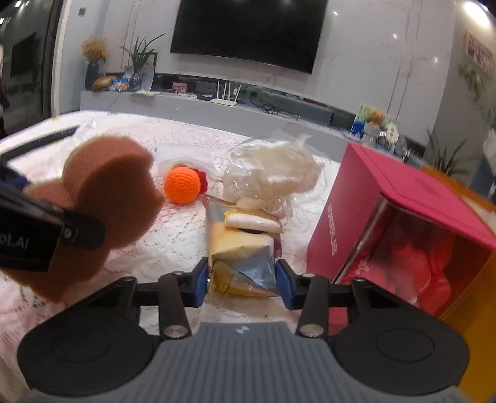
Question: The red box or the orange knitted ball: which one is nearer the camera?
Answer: the red box

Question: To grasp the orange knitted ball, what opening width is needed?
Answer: about 1.6 in

